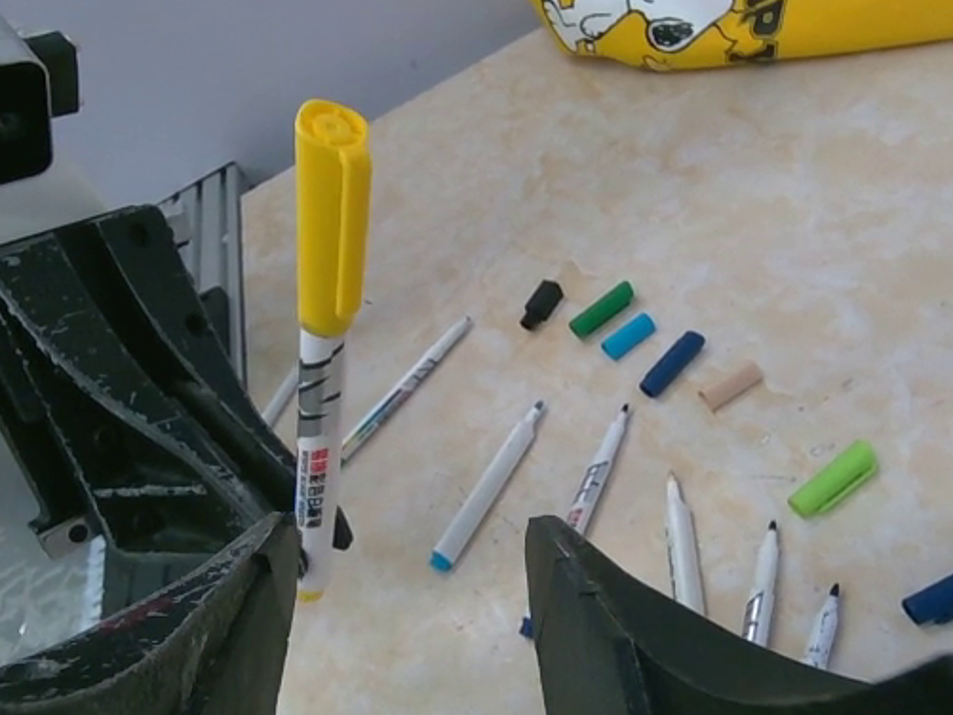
Tip to tip, the yellow cap seen at (330, 134) measures about 4.1 cm.
Between the yellow cap seen at (330, 134) and the thin white pen barrel seen at (322, 354), the distance is 4.4 cm.
The yellow cap seen at (330, 134) is roughly 1.2 cm across.
The yellow cap seen at (330, 134) sits 11.8 cm from the camera.
The distance from the camera to the thin white pen barrel seen at (322, 354) comes out to 14.7 cm.
